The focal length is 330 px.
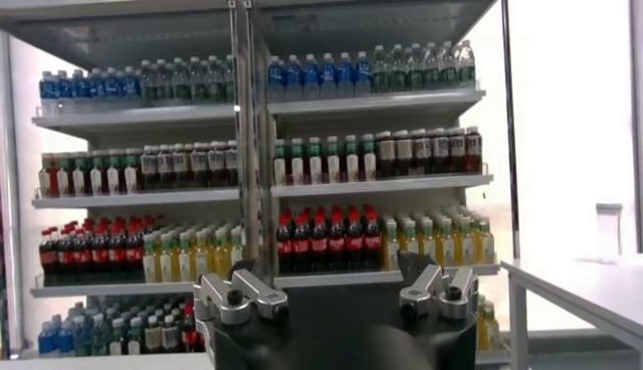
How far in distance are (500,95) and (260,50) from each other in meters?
1.28

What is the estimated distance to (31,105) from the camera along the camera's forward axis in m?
1.98

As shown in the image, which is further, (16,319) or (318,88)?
(16,319)

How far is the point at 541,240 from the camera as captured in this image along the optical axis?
6.053 feet

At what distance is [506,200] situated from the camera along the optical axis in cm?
175.2

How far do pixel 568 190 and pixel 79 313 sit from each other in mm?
2511

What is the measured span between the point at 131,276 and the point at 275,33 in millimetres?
1223

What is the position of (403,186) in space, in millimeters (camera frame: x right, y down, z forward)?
(305, -10, 1308)

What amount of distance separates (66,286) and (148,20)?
3.642ft

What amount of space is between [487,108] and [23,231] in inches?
108.73

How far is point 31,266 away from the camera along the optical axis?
6.456 ft

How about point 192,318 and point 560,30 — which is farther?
point 560,30

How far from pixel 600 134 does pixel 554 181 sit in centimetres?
36.7

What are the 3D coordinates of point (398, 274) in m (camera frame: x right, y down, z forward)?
(0.281, 0.331, 1.282)

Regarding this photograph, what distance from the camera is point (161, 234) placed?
140.0 centimetres

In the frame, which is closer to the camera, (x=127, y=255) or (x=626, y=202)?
(x=127, y=255)

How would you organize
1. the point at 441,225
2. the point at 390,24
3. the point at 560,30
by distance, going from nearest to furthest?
the point at 441,225, the point at 390,24, the point at 560,30

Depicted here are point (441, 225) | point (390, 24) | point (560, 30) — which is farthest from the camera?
point (560, 30)

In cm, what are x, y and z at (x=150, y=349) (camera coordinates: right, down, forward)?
(-70.1, 64.0, 132.1)

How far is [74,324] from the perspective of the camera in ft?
4.38

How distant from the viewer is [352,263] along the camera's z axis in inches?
52.26

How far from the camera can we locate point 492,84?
5.816ft

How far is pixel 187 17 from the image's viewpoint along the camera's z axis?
130.8cm
